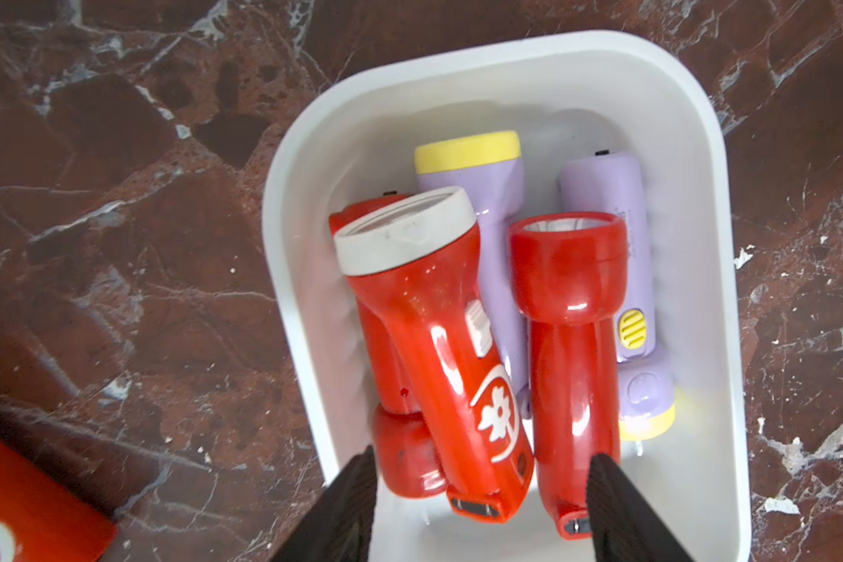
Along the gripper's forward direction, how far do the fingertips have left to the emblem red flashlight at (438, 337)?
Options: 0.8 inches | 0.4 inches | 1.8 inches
1.8 inches
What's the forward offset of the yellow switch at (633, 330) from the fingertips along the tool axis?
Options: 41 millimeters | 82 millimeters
82 millimeters
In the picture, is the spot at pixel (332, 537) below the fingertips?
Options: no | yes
yes
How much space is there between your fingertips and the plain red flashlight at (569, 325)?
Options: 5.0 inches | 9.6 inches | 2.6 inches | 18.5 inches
2.6 inches
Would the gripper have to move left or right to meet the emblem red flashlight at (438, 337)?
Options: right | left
left
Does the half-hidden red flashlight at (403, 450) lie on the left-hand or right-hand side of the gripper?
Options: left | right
left
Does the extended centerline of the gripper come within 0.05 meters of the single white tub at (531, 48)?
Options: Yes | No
No
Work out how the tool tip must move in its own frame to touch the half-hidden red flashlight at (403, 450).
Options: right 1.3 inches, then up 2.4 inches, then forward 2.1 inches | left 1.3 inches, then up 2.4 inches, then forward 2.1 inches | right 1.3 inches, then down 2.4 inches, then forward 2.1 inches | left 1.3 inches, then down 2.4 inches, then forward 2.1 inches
left 1.3 inches, then down 2.4 inches, then forward 2.1 inches
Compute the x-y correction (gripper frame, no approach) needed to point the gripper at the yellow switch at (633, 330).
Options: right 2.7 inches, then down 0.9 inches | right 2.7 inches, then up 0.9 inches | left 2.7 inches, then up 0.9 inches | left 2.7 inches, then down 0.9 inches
right 2.7 inches, then down 0.9 inches
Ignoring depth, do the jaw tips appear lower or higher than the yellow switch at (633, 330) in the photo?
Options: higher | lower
lower
